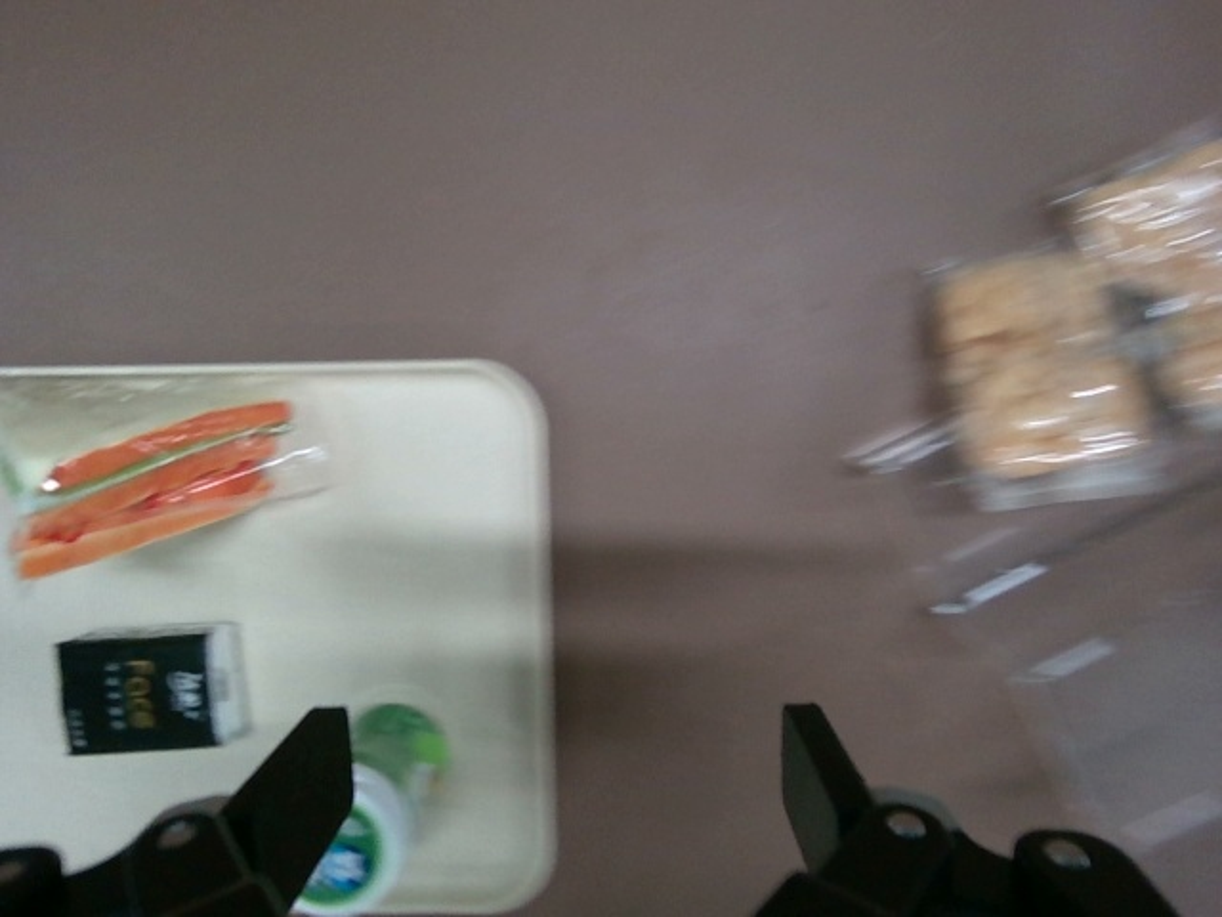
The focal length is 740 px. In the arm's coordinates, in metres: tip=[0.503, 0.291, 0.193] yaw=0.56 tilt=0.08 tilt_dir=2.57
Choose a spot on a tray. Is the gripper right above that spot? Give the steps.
Tray: pixel (392, 583)
Spot straight below the gripper: (616, 547)
Error right in the image ~ -0.110 m
Error up in the image ~ -0.015 m
Image right, in the arm's axes = (cos(yaw), sin(yaw)) = (cos(0.56), sin(0.56)) = (0.847, 0.531)
Image up, in the arm's axes = (-sin(yaw), cos(yaw)) = (-0.531, 0.847)
Move = error right * image right + error up * image up = -0.110 * (0.847, 0.531) + (-0.015) * (-0.531, 0.847) = (-0.085, -0.071) m
New position = tip + move = (0.503, 0.291) + (-0.085, -0.071) = (0.418, 0.220) m
Distance to move = sqrt((-0.085)**2 + (-0.071)**2) = 0.111 m
Lined up (within 0.02 m)? 0.111 >= 0.02, so no
